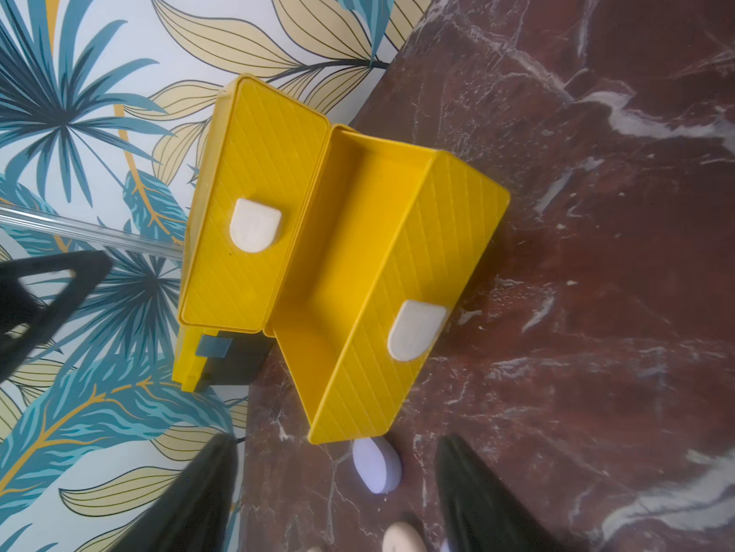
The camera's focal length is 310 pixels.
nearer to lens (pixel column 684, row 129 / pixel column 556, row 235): Pixel column 684, row 129.
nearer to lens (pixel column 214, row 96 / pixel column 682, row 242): Pixel column 682, row 242.
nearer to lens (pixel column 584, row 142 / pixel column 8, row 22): Pixel column 584, row 142.
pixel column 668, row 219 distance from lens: 0.201 m.
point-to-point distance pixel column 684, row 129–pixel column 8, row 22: 0.774 m.
